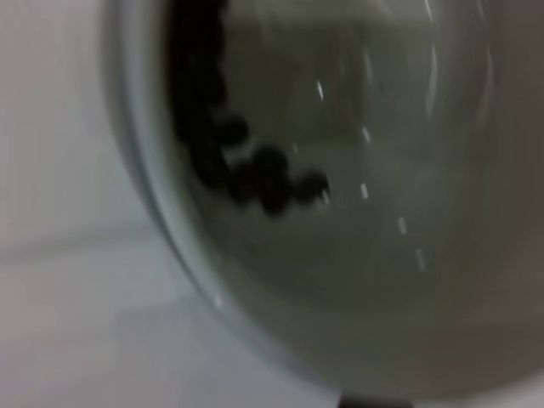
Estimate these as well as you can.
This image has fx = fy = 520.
What's the depth to the point at x=38, y=373 (mm)? Answer: 160mm
What is the depth value of the point at x=60, y=273 (mm)? Answer: 152mm
From the camera, how far is the point at x=42, y=127 (mm)? Answer: 140mm
Can you tell how far the point at x=84, y=158 is from the camera (mm)? Answer: 144mm
For this image, is the point at x=260, y=372 less than 90mm away from the camera? (Y/N) Answer: N
Could you estimate how far the point at x=53, y=313 is from the camera (mm)? Answer: 155mm
Depth estimate for the point at x=187, y=337, please. Measure in mm. Answer: 166mm
